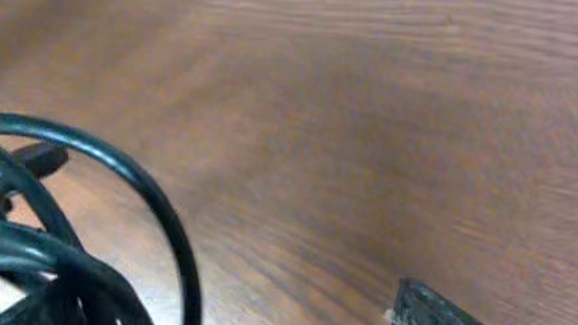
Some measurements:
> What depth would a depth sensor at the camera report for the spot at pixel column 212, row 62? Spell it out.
Three hundred forty-five millimetres.
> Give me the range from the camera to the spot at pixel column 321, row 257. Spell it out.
Two hundred thirty-eight millimetres.
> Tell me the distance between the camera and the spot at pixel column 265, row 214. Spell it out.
Two hundred sixty-four millimetres.
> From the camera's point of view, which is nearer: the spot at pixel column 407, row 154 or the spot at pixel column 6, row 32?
The spot at pixel column 407, row 154.
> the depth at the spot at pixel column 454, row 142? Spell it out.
Two hundred thirty-four millimetres.
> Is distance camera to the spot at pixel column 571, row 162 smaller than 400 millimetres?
Yes.
